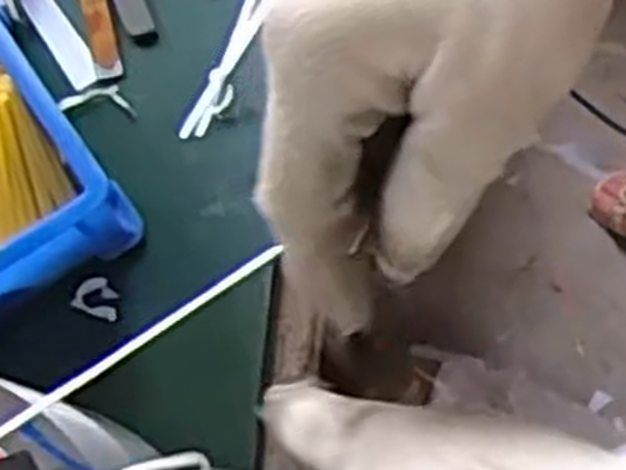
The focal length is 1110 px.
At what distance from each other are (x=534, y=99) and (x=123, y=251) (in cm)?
24.6

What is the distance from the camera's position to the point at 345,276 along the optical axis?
261 millimetres

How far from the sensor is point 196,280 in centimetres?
44.7

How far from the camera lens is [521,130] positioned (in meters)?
0.240

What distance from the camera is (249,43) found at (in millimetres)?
462

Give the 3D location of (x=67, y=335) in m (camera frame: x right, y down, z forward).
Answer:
(-0.091, 0.038, 0.443)

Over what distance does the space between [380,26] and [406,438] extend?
0.338 feet

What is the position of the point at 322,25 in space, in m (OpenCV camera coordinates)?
(0.002, -0.045, 0.237)

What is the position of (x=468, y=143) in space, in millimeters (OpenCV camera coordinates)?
(34, -20, 239)

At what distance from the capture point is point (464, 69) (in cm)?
23.1

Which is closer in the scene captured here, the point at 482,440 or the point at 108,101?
the point at 482,440

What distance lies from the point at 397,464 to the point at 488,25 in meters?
0.109

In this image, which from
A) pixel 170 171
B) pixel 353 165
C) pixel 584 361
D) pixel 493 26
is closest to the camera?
pixel 493 26

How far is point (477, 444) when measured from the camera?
264mm

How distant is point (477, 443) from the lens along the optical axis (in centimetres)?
26.4

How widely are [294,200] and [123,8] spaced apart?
25.4 centimetres

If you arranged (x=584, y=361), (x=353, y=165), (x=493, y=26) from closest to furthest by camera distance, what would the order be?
(x=493, y=26) < (x=353, y=165) < (x=584, y=361)

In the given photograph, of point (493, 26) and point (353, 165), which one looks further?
point (353, 165)

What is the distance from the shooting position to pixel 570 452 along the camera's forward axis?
0.838 ft

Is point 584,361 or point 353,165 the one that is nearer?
point 353,165

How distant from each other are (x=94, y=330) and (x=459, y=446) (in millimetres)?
211

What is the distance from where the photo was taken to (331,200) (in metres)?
0.253

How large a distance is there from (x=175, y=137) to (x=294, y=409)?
0.186 m
